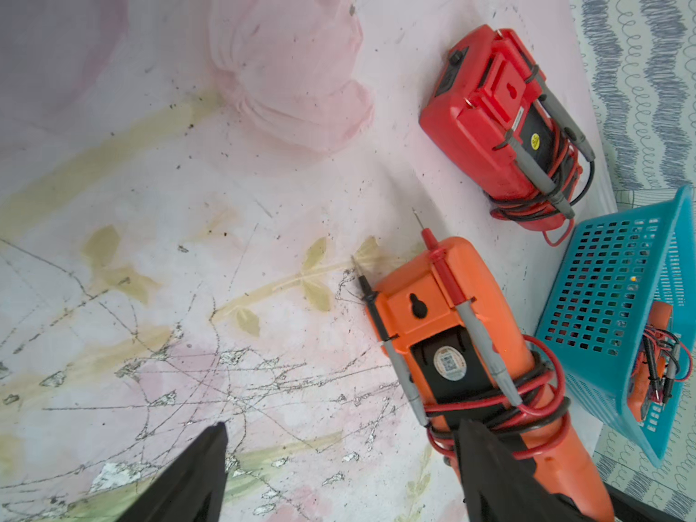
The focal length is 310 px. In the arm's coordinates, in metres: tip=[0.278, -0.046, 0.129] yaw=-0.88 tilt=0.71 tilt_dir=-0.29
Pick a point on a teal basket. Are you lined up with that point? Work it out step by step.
Teal basket: at (630, 264)
Spot straight below the gripper: (235, 340)
Gap right in the picture ~ 0.427 m
Gap up in the picture ~ 0.025 m
Picture right, in the arm's axes = (cos(yaw), sin(yaw)) = (cos(-0.88), sin(-0.88)) = (0.637, -0.771)
Picture up, in the arm's axes = (-sin(yaw), cos(yaw)) = (0.771, 0.637)
Move = gap right * picture right + gap up * picture up = 0.427 * (0.637, -0.771) + 0.025 * (0.771, 0.637) = (0.291, -0.313) m
Target = tip + move = (0.278, -0.046) + (0.291, -0.313) = (0.569, -0.359) m
Distance to move = sqrt(0.291**2 + (-0.313)**2) = 0.427 m
Lined up (within 0.02 m)? 0.427 >= 0.02, so no
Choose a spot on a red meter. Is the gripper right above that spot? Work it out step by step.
Red meter: at (495, 119)
Spot straight below the gripper: (235, 340)
Gap right in the picture ~ 0.173 m
Gap up in the picture ~ 0.137 m
Picture right, in the arm's axes = (cos(yaw), sin(yaw)) = (cos(-0.88), sin(-0.88)) = (0.637, -0.771)
Picture up, in the arm's axes = (-sin(yaw), cos(yaw)) = (0.771, 0.637)
Move = gap right * picture right + gap up * picture up = 0.173 * (0.637, -0.771) + 0.137 * (0.771, 0.637) = (0.216, -0.046) m
Target = tip + move = (0.278, -0.046) + (0.216, -0.046) = (0.494, -0.092) m
Distance to move = sqrt(0.216**2 + (-0.046)**2) = 0.221 m
Lined up (within 0.02 m)? 0.221 >= 0.02, so no
